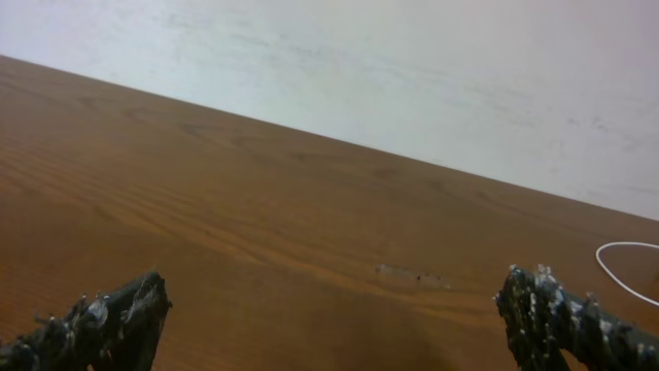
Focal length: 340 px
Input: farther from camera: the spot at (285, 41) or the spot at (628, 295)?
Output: The spot at (285, 41).
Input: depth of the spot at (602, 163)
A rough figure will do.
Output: 0.55 metres.
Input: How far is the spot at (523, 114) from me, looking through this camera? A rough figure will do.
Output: 0.54 metres.
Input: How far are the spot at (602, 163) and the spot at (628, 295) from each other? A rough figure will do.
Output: 0.26 metres.
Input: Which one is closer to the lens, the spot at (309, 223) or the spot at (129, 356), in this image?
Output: The spot at (129, 356).
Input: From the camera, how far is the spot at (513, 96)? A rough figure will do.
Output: 0.53 metres.
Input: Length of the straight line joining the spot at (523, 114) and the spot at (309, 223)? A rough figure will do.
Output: 0.41 metres.
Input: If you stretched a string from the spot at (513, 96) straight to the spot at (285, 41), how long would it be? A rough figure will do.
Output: 0.39 metres.
